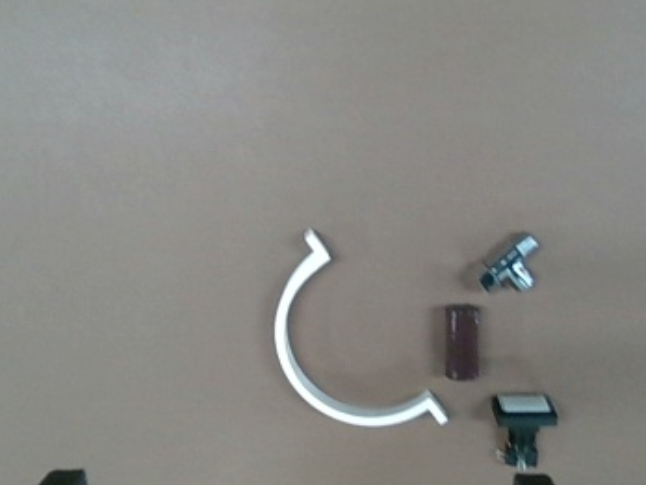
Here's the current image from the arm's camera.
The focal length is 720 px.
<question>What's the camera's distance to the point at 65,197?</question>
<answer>63cm</answer>
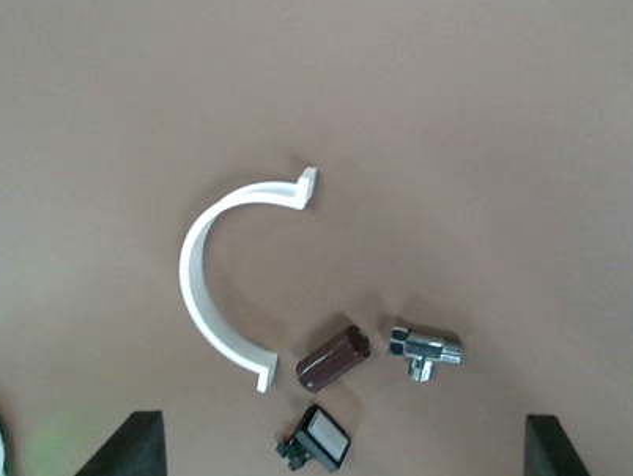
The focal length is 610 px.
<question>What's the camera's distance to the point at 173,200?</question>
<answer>52cm</answer>
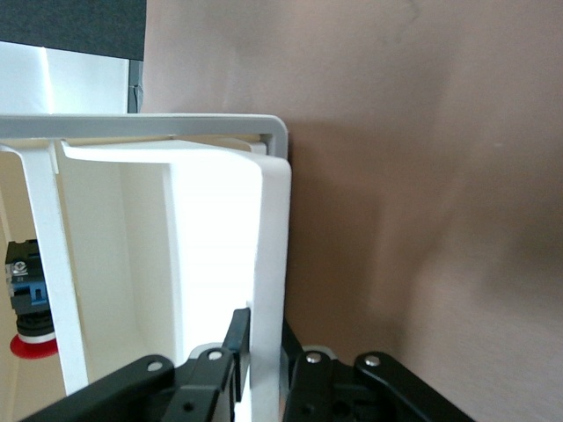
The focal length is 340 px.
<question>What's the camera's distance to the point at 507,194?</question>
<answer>14cm</answer>
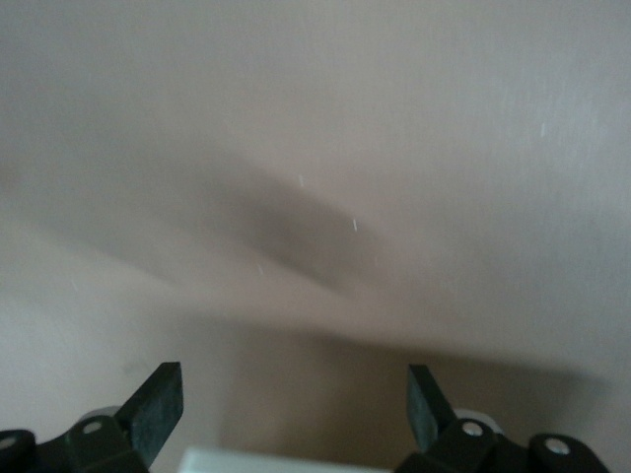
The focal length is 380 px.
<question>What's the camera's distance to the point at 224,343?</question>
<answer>24cm</answer>
